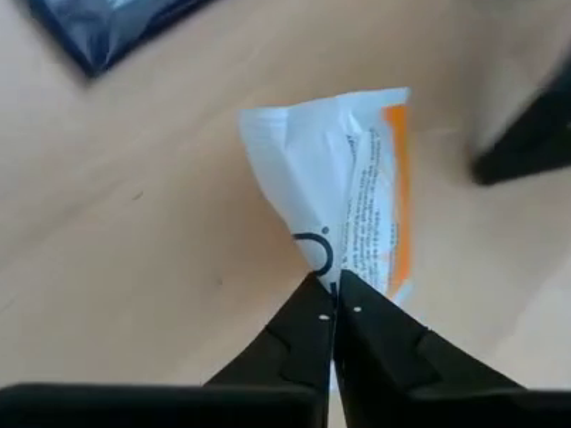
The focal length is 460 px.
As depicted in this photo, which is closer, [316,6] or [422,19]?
[316,6]

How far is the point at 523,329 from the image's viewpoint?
0.649 ft

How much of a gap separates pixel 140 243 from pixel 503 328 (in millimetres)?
152

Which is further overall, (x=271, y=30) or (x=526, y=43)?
(x=526, y=43)

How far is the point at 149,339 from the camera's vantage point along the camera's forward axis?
0.117m

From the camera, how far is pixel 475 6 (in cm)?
17.3

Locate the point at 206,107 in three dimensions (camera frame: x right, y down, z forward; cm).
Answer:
(-2.1, -2.9, 12.2)

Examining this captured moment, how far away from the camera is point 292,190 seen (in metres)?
0.101

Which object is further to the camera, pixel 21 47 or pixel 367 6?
pixel 367 6

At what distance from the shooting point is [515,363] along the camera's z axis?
0.195m

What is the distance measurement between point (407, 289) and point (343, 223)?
6.4 cm

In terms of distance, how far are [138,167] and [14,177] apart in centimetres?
2.7

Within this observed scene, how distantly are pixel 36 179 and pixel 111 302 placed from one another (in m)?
0.034

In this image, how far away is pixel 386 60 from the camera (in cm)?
15.2

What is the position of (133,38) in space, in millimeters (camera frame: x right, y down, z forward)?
(-37, -42, 109)

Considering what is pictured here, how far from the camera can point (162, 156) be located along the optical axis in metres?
0.116

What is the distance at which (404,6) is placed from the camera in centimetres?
15.6

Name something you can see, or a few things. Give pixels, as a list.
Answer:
- orange band (401,189)
